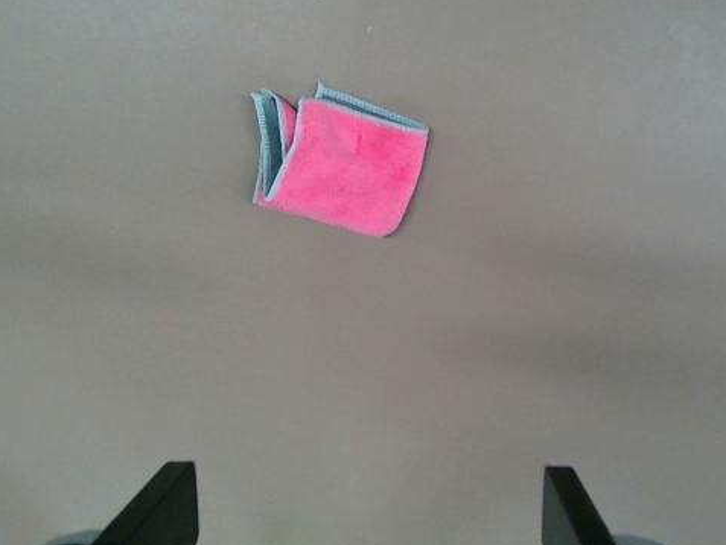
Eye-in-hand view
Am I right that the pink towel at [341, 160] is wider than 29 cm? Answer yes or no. no
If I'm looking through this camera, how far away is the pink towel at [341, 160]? 53.9 cm
